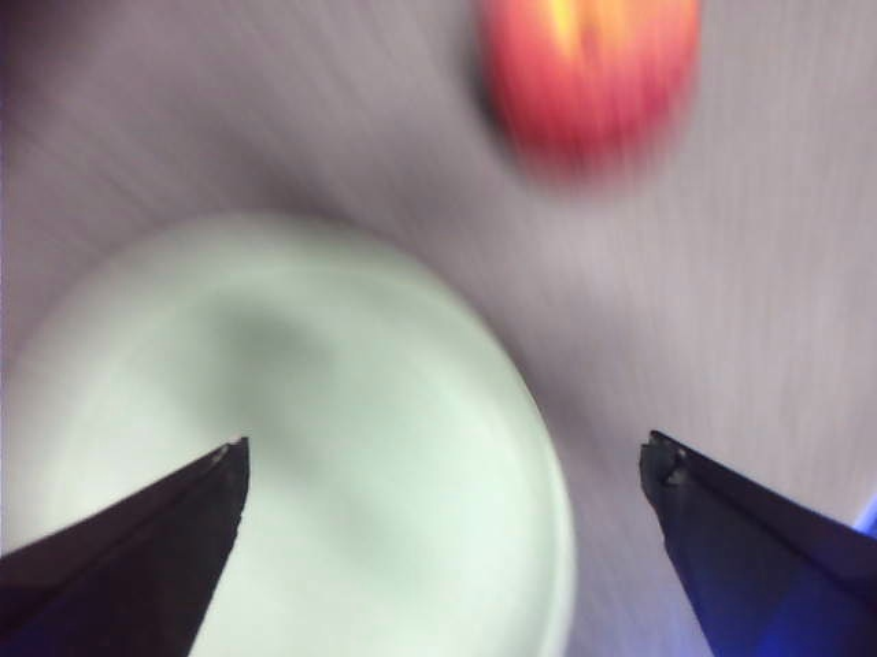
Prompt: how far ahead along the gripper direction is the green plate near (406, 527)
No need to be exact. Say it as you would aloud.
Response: Seventy millimetres

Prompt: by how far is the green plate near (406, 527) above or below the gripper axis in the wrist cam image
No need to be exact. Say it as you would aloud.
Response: Seventy-four millimetres down

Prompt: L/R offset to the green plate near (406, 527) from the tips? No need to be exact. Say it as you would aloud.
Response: Fifteen millimetres to the left

